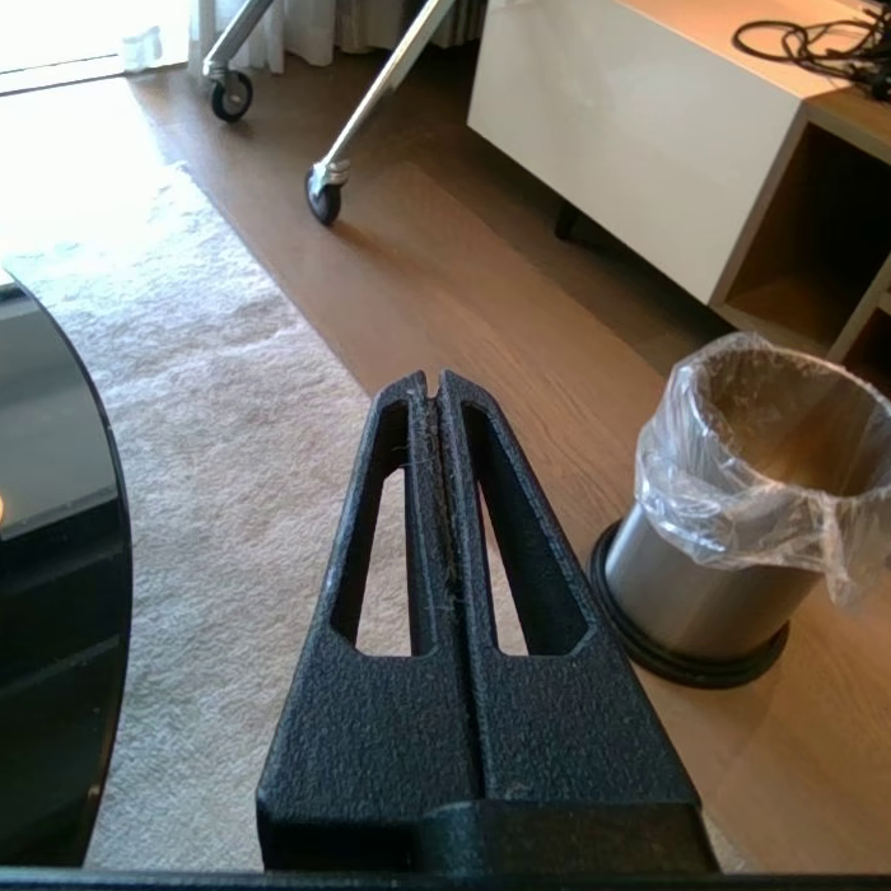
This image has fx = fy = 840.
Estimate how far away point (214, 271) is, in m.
1.356
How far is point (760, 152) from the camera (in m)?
1.036
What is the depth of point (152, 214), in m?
1.454
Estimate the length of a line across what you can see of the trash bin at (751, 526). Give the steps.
Physical size ~ 36.6 cm
Edges: (672, 679), (835, 365)
Size in pixels = sqrt((835 - 672)**2 + (679 - 365)**2) = 354 px
